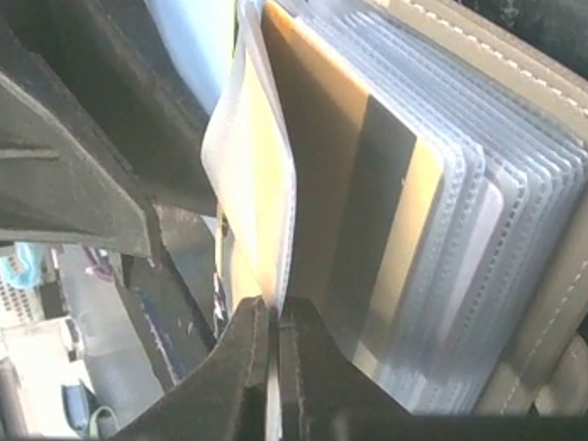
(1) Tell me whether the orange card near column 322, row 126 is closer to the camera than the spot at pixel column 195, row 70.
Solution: yep
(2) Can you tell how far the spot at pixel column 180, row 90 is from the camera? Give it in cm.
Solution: Approximately 19.0cm.
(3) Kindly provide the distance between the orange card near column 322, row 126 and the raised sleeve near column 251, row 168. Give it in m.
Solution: Straight line: 0.016m.
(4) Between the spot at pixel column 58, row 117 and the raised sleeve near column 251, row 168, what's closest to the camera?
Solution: The raised sleeve near column 251, row 168 is in front.
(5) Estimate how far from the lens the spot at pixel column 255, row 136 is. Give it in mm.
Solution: 138mm, roughly.
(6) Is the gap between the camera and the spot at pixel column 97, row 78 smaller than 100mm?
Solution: nope
